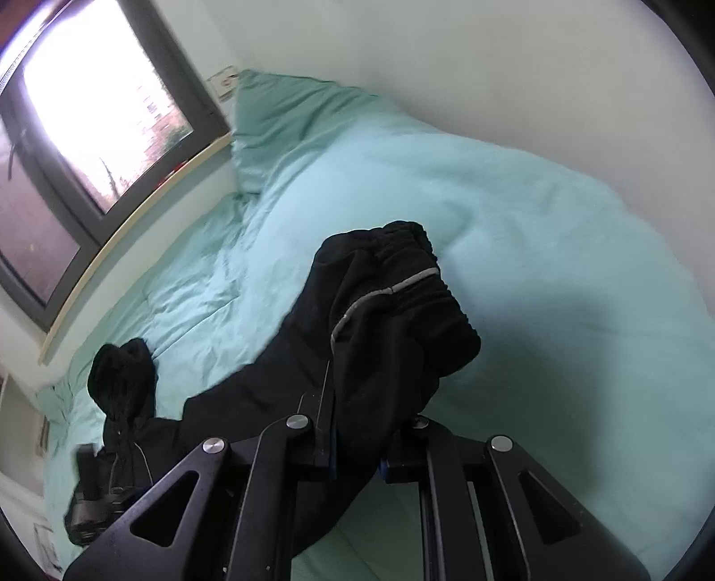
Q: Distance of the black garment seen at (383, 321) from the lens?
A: Roughly 8.7 centimeters
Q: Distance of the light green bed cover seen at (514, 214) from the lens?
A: Roughly 15.9 centimeters
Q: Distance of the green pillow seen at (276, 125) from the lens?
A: Roughly 46.7 centimeters
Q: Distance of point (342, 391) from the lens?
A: Roughly 8.2 centimeters
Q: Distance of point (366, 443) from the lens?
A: Roughly 7.5 centimeters
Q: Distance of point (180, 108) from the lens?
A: Roughly 57.0 centimeters
